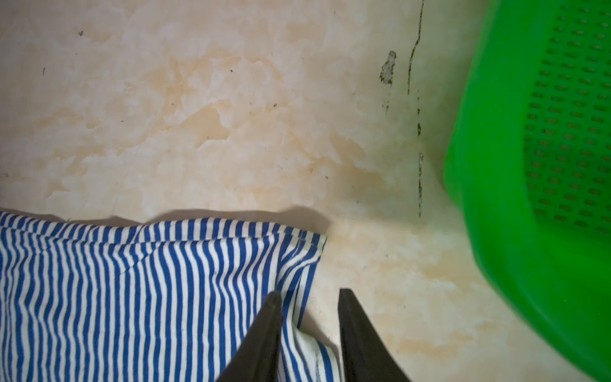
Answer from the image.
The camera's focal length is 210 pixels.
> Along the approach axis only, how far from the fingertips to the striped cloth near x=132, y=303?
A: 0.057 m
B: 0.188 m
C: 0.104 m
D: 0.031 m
A
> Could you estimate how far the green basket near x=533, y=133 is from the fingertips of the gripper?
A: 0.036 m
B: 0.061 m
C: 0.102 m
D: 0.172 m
D
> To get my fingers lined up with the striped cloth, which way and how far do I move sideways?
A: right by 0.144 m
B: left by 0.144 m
B
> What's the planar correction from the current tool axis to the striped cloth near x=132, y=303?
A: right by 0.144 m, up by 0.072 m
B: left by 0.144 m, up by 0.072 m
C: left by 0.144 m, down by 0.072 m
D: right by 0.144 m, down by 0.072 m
C
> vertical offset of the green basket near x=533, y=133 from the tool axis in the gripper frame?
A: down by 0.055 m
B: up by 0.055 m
B
